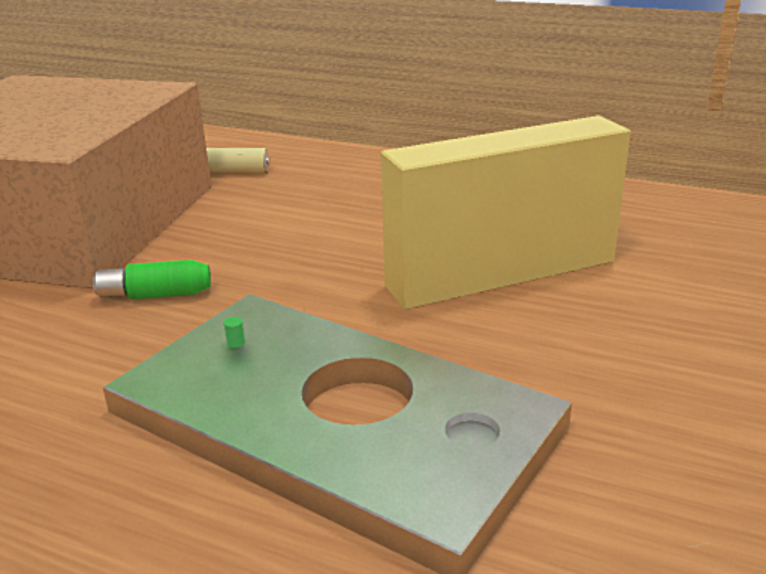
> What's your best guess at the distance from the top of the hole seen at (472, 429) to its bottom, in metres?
0.003
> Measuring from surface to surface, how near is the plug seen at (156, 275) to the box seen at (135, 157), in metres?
0.004
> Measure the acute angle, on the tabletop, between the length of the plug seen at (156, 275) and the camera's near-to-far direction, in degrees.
85
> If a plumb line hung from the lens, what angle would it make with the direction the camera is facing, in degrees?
61
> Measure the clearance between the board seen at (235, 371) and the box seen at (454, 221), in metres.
0.035
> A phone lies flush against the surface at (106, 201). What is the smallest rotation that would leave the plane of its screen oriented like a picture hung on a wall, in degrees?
0
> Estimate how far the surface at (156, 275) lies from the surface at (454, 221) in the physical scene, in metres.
0.123
